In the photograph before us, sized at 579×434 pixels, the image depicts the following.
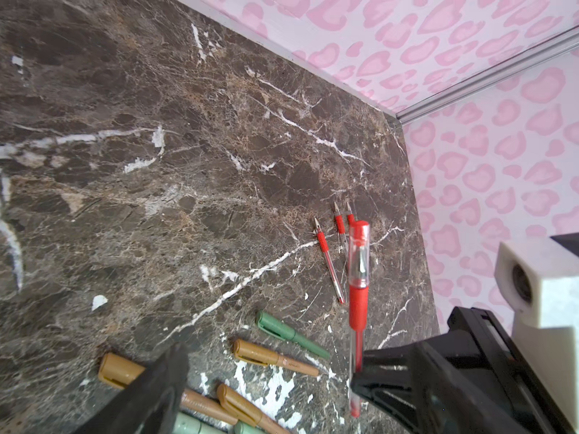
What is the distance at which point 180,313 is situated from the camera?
0.230 m

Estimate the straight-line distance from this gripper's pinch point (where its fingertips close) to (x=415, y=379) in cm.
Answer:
4.8

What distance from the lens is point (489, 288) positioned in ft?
2.100

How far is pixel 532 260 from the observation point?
106mm

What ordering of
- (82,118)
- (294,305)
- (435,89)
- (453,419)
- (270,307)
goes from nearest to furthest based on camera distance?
(453,419)
(82,118)
(270,307)
(294,305)
(435,89)

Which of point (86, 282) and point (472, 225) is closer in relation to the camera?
point (86, 282)

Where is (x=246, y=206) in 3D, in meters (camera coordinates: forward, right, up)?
(0.298, -0.052, 0.012)

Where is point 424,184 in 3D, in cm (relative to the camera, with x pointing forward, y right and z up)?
(73.4, 41.8, 9.3)

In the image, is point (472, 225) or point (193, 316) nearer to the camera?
point (193, 316)

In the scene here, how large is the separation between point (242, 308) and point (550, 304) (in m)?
0.247

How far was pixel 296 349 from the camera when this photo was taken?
31.6cm

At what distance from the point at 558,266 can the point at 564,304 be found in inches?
0.58

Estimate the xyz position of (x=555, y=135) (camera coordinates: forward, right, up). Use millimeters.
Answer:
(531, 609, 175)

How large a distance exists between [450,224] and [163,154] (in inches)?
29.61

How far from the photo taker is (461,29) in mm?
443

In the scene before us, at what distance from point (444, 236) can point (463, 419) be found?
76.2 cm

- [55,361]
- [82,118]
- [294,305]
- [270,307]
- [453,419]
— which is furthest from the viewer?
[294,305]

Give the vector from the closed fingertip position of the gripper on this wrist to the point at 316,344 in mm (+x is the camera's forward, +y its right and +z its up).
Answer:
(240, 34, -115)

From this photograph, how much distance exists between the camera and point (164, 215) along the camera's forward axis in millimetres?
234

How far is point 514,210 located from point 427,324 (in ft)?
1.143

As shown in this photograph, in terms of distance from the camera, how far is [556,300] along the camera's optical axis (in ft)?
0.322

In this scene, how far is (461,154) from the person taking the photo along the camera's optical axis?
2.169 feet

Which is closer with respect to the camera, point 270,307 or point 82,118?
point 82,118

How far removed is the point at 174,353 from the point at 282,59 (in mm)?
413

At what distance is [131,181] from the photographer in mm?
220

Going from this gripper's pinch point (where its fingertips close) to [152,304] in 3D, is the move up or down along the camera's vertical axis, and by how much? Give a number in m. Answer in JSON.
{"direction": "down", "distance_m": 0.021}

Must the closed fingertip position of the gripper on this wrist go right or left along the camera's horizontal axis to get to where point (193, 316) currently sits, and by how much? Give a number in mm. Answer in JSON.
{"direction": "left", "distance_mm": 96}
